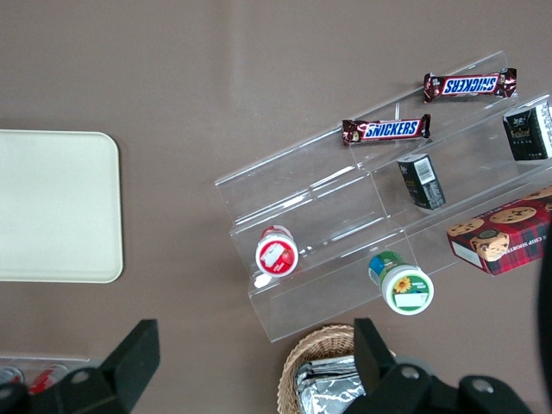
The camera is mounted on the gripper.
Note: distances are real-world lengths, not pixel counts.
How far would I have to move to get from point column 130, row 178 to point column 263, row 141 in a straight line? It comes to 23.3 centimeters.
Measure the straight-line distance from point column 371, row 305 to point column 304, row 87. Just about 39.4 centimeters.
Please report the distance between the lens and point column 178, row 128. Estimated at 56.8 centimeters.
